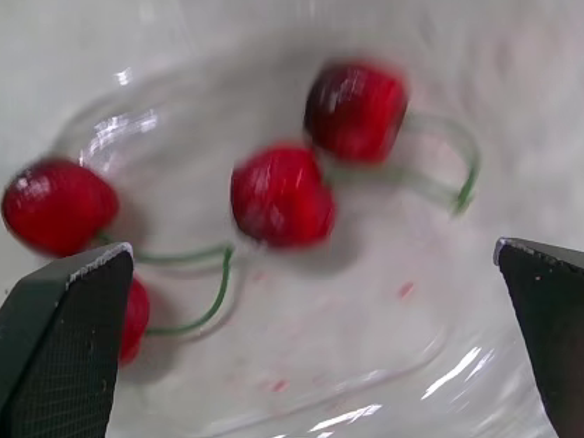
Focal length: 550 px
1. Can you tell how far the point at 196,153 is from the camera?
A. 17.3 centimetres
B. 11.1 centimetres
A
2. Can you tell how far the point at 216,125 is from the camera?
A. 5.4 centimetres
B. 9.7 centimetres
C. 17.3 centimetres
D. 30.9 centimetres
C
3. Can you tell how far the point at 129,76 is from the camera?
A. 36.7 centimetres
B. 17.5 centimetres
B
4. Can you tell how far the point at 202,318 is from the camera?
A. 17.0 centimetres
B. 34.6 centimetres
A
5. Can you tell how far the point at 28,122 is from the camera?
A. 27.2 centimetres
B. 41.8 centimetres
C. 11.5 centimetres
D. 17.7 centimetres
D
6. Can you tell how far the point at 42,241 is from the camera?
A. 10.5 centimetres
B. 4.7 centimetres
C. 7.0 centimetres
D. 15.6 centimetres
D
